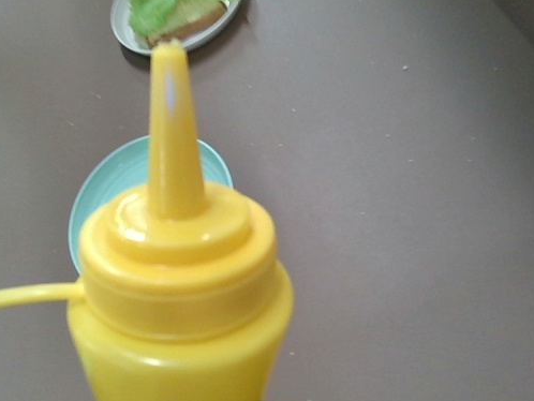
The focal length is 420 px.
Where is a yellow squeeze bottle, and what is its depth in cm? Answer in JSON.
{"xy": [178, 322], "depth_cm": 7.9}
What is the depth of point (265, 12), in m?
0.539
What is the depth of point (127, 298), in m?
0.078
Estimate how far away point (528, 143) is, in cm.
38.1
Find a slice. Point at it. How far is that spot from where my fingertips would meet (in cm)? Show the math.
Where the fingertips would meet: at (204, 389), depth: about 16.4 cm
Slice: at (192, 16), depth: about 54.6 cm
Forward = object depth - fingertip depth = 54.6 - 16.4 = 38.2 cm
Right of the fingertips: about -4.2 cm
Down from the fingertips: about -35.4 cm
Total distance = sqrt(forward^2 + right^2 + down^2) = sqrt(38.2^2 + (-4.2)^2 + (-35.4)^2) = 52.2 cm
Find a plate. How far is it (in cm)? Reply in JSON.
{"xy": [135, 43], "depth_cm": 56.1}
